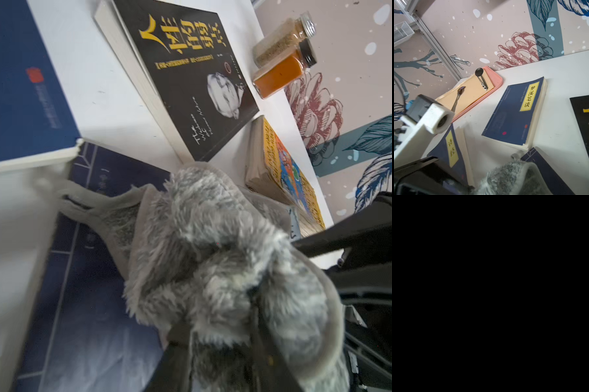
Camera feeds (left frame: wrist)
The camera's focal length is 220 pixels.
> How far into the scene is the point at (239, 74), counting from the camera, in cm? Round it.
Roughly 33 cm.
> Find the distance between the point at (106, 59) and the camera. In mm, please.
It's about 188 mm away.
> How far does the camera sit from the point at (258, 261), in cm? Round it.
Looks like 8 cm.
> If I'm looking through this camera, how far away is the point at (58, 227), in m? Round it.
About 0.13 m from the camera.
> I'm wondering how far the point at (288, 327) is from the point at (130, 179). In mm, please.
Best guess: 128 mm.
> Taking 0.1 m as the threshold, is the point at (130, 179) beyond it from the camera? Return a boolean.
true
